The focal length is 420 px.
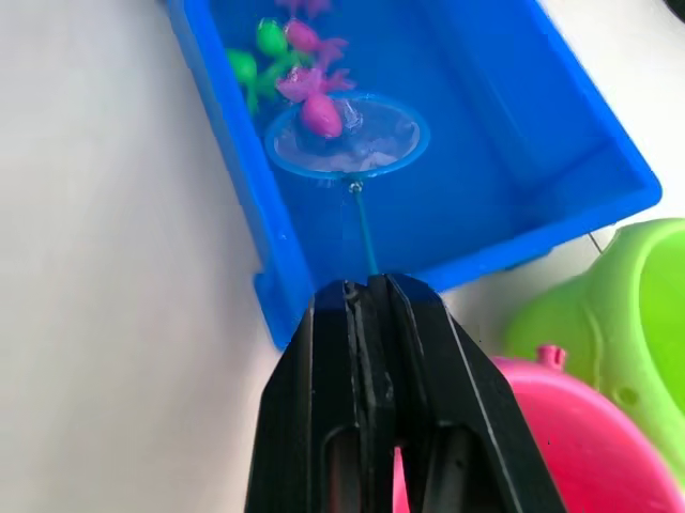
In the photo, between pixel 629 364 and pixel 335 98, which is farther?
pixel 335 98

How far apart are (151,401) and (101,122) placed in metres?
0.15

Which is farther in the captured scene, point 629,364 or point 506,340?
point 506,340

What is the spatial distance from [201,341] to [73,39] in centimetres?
19.0

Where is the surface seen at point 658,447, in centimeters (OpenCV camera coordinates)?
(11.7, 7.2, 15.3)

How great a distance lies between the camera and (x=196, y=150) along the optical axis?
23.3cm

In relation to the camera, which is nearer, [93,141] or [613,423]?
[613,423]

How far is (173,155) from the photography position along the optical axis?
0.23 meters

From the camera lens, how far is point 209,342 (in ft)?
0.68

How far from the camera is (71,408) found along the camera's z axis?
7.24 inches

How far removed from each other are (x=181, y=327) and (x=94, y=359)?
40 millimetres

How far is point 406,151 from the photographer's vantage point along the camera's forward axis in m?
0.22

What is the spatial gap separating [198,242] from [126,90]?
0.10 metres

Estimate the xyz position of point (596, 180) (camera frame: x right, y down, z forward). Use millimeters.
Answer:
(142, -41, 232)

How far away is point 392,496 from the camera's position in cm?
6.2

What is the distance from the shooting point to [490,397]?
0.06m

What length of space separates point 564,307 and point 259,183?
15.0 cm

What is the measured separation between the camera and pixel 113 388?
191 millimetres

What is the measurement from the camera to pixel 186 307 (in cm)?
21.1

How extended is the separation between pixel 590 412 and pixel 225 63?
7.65 inches

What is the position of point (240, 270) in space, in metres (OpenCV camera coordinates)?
(-0.054, 0.009, 0.221)
